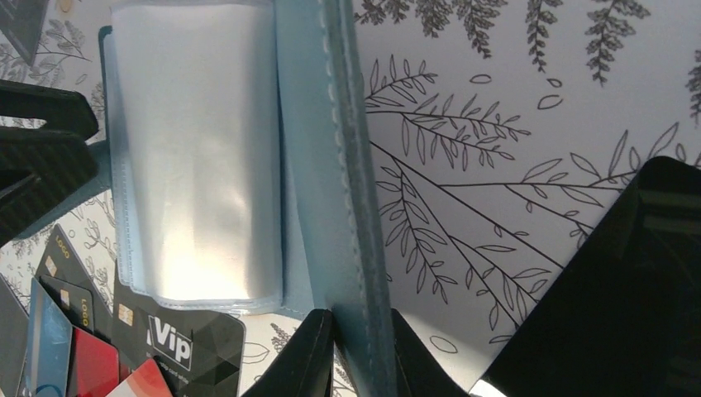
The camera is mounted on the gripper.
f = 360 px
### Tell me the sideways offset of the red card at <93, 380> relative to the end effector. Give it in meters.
Left by 0.14 meters.

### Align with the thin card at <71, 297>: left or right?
Left.

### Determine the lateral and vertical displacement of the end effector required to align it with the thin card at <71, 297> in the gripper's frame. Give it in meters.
Left by 0.16 meters, down by 0.06 meters.

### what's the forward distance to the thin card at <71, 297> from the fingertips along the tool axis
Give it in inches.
3 inches.

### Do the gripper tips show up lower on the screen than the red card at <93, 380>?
No.

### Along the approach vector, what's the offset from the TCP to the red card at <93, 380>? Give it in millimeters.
54 millimeters.

